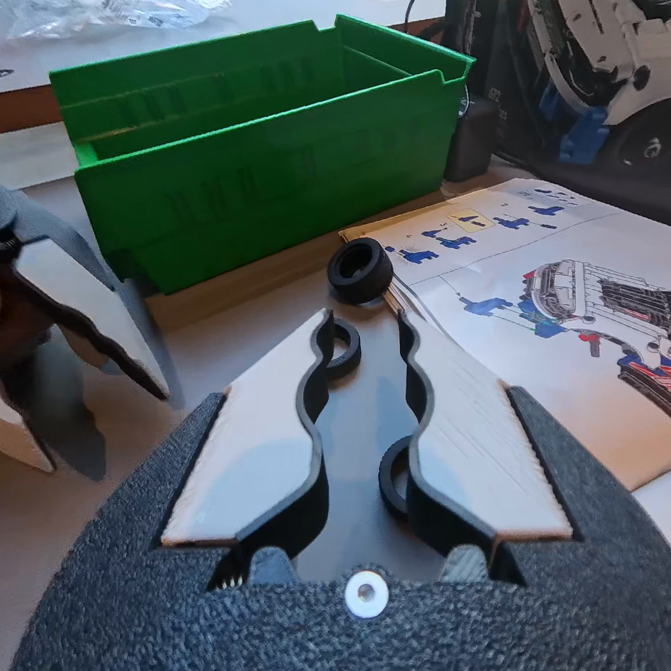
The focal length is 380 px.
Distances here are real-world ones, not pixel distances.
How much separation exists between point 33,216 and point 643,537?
28.0cm

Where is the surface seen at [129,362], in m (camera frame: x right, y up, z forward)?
(-0.102, -0.015, 0.203)

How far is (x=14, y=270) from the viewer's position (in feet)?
0.657

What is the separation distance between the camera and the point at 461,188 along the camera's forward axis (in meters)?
0.360

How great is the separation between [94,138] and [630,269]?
0.457m

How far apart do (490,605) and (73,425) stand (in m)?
0.256

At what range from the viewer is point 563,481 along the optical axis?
0.218 feet

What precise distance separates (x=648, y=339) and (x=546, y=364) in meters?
0.055

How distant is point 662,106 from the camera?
0.788ft

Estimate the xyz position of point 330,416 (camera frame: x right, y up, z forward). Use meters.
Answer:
(0.000, -0.048, 0.217)

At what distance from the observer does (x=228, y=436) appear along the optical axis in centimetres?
8.3

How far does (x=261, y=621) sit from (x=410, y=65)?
1.356ft

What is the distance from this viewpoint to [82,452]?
22.3 cm

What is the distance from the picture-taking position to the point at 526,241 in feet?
0.867

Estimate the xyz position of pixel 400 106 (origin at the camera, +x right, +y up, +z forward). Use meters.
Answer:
(0.051, 0.165, 0.280)

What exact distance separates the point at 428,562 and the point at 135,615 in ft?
0.469

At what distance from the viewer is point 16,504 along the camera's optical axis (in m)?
0.208

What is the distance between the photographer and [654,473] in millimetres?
156
